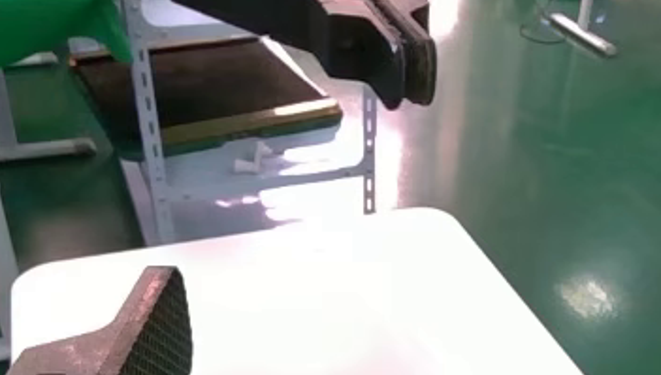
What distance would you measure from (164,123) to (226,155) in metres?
0.158

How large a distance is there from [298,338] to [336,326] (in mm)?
47

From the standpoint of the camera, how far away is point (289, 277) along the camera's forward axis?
102.6cm

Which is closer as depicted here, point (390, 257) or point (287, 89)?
point (390, 257)

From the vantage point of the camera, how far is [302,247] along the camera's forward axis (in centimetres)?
108.0

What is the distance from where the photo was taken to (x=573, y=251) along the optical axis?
7.266ft

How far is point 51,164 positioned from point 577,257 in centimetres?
158.0

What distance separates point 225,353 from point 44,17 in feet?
2.486

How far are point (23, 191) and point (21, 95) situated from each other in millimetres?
667

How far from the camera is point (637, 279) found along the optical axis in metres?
2.093

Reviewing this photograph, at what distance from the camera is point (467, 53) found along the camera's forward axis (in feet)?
11.500

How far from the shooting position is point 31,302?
3.217 feet

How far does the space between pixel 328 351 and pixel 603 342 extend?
119.6 cm

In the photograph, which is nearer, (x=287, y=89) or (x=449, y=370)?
(x=449, y=370)

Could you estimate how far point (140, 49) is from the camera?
1525mm

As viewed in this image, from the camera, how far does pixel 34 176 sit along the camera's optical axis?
2.515 m

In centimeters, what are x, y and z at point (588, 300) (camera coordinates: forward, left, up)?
(202.6, -65.7, -28.7)

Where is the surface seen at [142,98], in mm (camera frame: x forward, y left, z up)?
(1602, 351, 164)

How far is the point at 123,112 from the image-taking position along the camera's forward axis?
192.8 cm

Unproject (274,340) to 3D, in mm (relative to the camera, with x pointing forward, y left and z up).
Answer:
(924, 62, -172)
